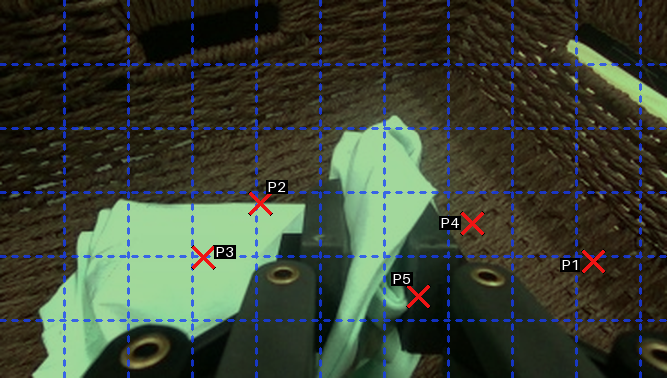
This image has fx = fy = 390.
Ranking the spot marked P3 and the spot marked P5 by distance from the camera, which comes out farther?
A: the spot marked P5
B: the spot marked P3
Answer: B
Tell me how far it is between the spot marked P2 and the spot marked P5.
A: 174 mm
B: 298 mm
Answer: A
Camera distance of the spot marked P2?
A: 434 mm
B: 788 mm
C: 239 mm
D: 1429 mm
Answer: C
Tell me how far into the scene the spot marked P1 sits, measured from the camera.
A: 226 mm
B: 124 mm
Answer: A
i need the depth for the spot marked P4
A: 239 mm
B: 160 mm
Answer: A
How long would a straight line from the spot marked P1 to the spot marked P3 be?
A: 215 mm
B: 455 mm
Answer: A
